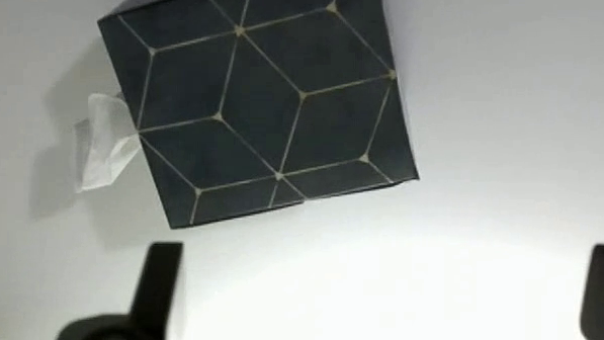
In this photo, does the dark cube-shaped tissue box at <265, 89> lie less than 20 cm from the point the shot was taken from?
A: Yes B: No
B: No
What's the z-distance of the spot at pixel <27, 143> from the camera?
A: 93 cm B: 49 cm
B: 49 cm
hey which is further back, the spot at pixel <169, 102> or the white tissue at <106, 144>
A: the white tissue at <106, 144> B: the spot at pixel <169, 102>
A: the white tissue at <106, 144>
distance from camera to the spot at pixel <316, 285>?
A: 53 cm B: 25 cm C: 237 cm D: 111 cm
A: 53 cm
depth check: the spot at pixel <278, 66> vs the spot at pixel <475, 203>, which is farther
A: the spot at pixel <475, 203> B: the spot at pixel <278, 66>
A: the spot at pixel <475, 203>
Is the spot at pixel <74, 113> nearer the camera than the spot at pixel <169, 39>, or is it the reverse?
A: the spot at pixel <169, 39> B: the spot at pixel <74, 113>
A: the spot at pixel <169, 39>
